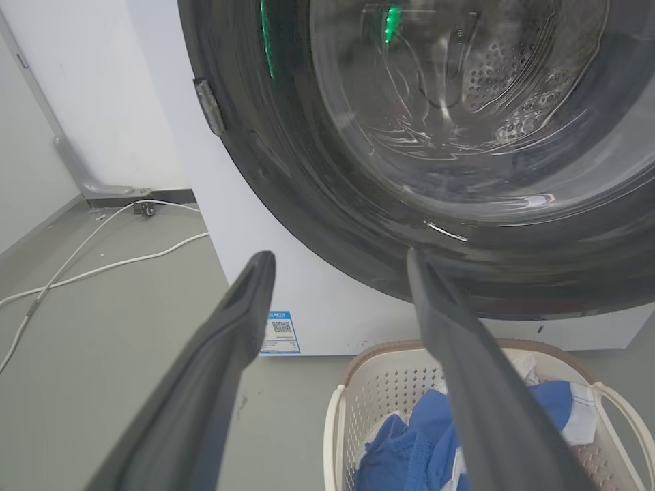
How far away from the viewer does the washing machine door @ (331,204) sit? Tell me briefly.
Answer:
Roughly 34.3 cm.
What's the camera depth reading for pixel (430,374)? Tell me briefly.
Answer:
The camera is 44.6 cm from pixel (430,374).
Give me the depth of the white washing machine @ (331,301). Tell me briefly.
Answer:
That's 47.5 cm.
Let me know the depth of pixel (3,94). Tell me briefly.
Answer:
Estimated at 84.8 cm.
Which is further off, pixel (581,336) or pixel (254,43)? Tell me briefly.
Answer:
I think pixel (581,336).
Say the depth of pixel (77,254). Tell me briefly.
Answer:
Looks like 96.3 cm.
